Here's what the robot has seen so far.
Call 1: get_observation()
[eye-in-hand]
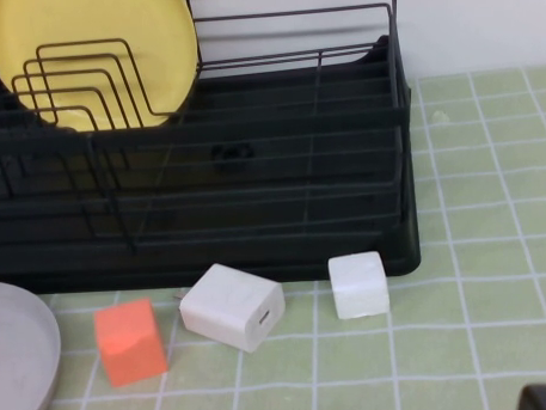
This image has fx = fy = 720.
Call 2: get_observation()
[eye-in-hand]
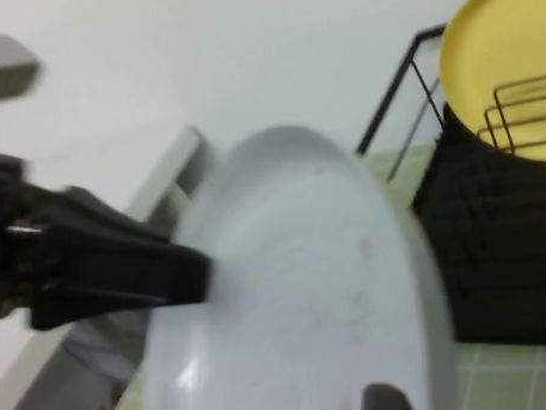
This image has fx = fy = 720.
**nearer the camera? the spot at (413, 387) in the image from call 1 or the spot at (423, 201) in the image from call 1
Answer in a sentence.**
The closer one is the spot at (413, 387) in the image from call 1.

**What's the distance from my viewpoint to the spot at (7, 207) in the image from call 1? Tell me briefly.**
About 59.0 cm.

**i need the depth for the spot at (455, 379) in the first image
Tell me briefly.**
43.9 cm, roughly.

